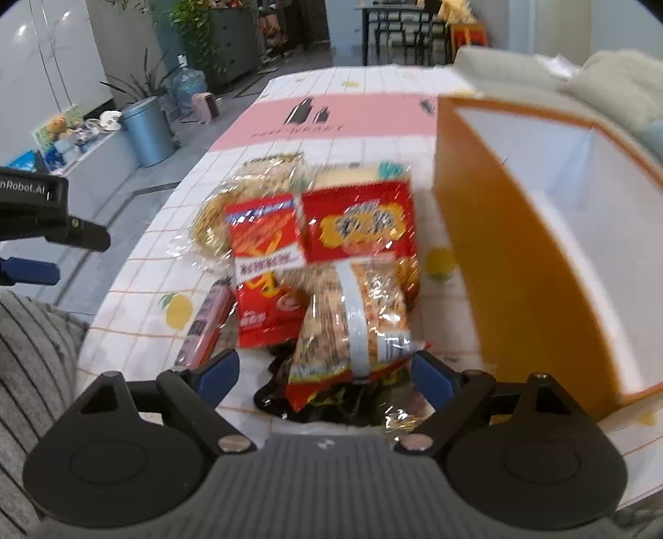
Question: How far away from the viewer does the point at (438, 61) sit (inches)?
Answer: about 109.1 in

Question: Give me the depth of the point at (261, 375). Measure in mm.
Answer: about 210 mm

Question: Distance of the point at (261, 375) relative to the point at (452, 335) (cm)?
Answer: about 14.0 cm

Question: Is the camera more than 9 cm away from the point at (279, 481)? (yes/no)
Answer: no

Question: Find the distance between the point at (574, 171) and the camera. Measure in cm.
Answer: about 27.5 cm

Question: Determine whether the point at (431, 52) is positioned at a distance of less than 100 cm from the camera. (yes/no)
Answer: no

